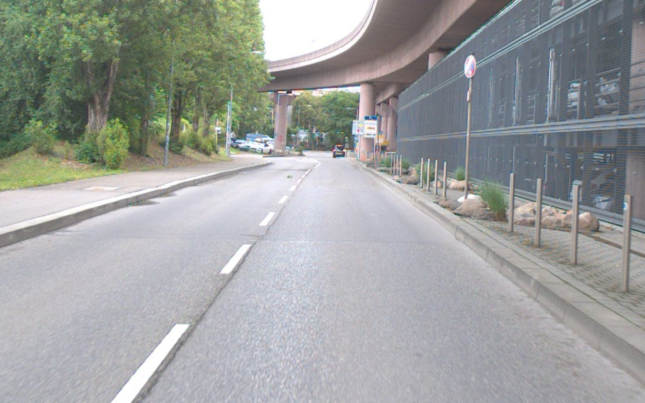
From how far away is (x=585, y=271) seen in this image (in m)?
10.4

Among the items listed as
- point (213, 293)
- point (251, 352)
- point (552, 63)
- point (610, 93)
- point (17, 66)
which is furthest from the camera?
point (17, 66)

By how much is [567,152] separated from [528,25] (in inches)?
251

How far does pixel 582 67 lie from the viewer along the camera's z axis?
69.9 ft

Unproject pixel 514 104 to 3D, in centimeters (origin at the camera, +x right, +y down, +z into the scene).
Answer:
(602, -289, 2949)

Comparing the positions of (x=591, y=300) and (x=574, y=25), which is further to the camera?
(x=574, y=25)

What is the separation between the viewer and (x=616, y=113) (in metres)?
18.6

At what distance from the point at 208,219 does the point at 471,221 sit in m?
5.08

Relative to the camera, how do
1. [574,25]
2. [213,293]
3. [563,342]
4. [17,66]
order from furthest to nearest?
[17,66] > [574,25] > [213,293] > [563,342]

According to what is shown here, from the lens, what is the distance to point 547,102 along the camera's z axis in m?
24.8

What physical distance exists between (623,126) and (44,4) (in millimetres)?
29109

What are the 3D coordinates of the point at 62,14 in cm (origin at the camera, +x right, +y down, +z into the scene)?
(-1031, -709, 3762)

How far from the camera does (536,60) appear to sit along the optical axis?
2651 centimetres

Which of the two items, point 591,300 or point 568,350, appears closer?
point 568,350

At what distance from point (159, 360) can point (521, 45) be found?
23632 mm

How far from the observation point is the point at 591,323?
305 inches

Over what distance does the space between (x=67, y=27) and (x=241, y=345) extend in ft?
98.8

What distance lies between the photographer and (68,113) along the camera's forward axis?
137 ft

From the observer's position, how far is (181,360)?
6.70 meters

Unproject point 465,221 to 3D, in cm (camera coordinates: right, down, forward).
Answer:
(245, 33, 1628)

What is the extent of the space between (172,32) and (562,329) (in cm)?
3575

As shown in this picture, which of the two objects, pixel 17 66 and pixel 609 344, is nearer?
pixel 609 344

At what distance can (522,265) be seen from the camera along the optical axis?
34.9 feet
